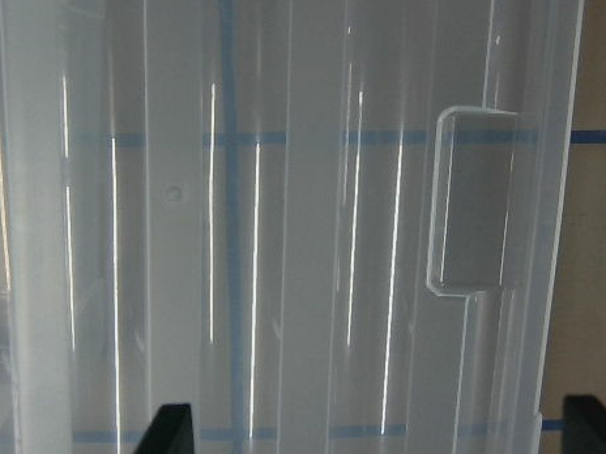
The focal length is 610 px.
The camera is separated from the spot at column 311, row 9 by 0.425 meters.
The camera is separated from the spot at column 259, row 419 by 0.497 meters.
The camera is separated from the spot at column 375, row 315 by 0.478 meters.
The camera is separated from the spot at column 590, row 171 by 0.452 meters.
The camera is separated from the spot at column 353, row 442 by 0.503 meters.
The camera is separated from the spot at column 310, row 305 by 0.476 meters.
